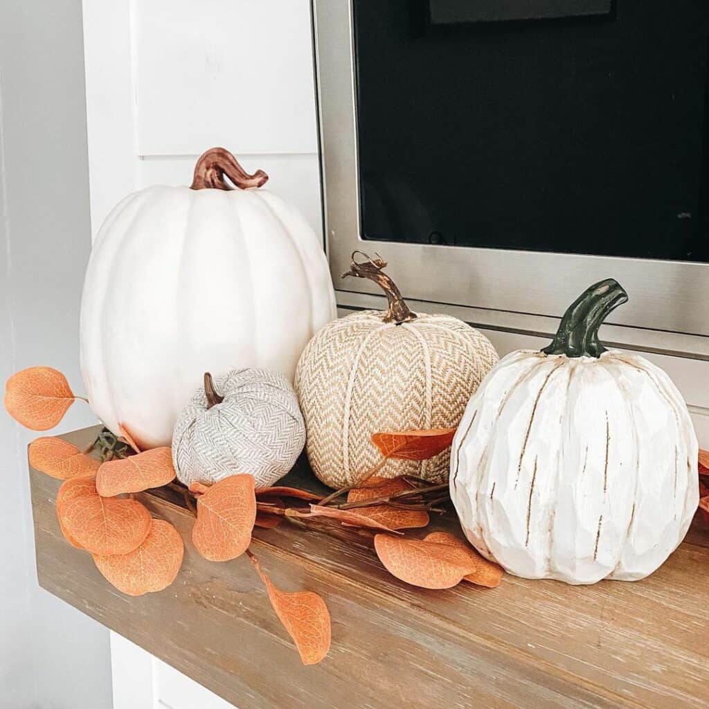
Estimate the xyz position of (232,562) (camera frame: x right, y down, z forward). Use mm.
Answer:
(-78, 132, 509)

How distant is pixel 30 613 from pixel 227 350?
4.00 ft

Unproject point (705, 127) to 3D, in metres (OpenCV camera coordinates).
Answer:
(0.22, -0.14, 0.50)

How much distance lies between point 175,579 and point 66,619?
1024 mm

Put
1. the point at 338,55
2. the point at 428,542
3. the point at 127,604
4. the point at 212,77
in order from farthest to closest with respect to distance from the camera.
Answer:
the point at 212,77 → the point at 338,55 → the point at 127,604 → the point at 428,542

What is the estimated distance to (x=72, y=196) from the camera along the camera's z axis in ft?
4.17

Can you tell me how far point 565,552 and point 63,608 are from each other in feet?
4.13

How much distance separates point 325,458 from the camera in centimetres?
54

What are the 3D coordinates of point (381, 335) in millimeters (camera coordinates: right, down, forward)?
(18, -13, 528)

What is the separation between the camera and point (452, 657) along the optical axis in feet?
1.31

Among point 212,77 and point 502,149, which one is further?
point 212,77

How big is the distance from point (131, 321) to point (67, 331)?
831 millimetres

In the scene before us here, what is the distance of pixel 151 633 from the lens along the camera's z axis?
1.90 feet

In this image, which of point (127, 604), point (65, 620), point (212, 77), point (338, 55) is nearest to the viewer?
point (127, 604)

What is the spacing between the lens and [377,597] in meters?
0.43

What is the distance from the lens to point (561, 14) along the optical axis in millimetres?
554

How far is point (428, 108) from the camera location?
0.66 meters

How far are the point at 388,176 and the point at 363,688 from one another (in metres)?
0.43

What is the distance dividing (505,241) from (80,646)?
45.4 inches

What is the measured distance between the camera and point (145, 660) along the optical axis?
108 cm

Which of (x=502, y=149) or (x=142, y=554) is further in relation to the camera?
(x=502, y=149)

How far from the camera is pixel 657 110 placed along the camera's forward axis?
0.52 metres

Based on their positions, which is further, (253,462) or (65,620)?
(65,620)
